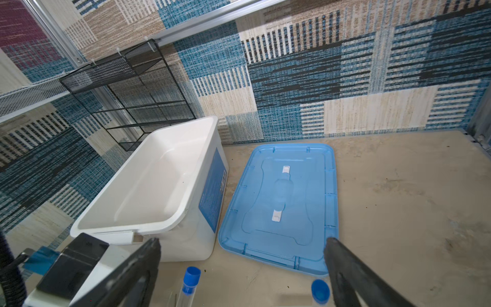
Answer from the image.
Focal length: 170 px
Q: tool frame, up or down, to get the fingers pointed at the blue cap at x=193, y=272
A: Down
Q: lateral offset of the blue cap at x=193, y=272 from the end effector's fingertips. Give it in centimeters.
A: 4.9 cm left
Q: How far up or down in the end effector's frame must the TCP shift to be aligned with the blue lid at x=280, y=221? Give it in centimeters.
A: 21.8 cm down
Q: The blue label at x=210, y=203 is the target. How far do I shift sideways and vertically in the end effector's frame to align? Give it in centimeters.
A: 7.0 cm left, 19.0 cm down
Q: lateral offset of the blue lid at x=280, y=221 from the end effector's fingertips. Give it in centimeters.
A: 8.7 cm right
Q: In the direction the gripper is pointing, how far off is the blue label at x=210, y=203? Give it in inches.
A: About 9.6 in
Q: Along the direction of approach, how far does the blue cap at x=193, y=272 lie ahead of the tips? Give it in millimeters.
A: About 44 mm
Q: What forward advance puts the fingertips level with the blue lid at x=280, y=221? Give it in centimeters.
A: About 21.8 cm
